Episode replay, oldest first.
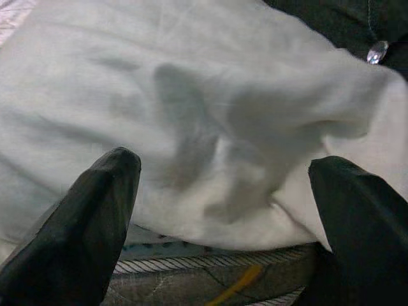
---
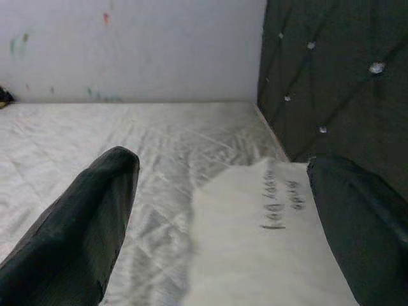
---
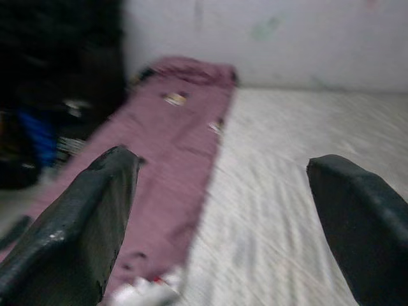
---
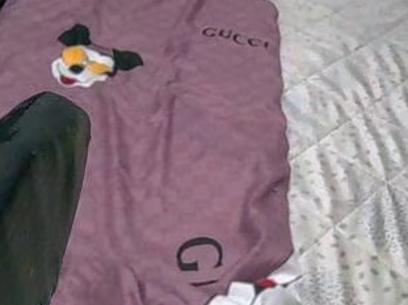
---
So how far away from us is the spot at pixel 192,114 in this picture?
25.5 in.
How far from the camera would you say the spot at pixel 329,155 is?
25.2 in.
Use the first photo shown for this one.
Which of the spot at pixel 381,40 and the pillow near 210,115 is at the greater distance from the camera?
The spot at pixel 381,40.
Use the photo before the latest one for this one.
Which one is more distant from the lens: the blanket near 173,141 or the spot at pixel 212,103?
The spot at pixel 212,103.
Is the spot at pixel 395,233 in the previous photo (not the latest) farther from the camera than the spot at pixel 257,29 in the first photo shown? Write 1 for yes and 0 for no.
0
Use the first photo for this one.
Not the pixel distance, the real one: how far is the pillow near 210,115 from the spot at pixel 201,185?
1.7 in.
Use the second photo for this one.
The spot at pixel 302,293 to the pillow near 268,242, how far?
3.1 in.
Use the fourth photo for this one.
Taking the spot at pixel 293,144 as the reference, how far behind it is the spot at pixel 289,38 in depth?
6.8 in.
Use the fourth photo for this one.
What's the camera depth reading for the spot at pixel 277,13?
33.2 in.
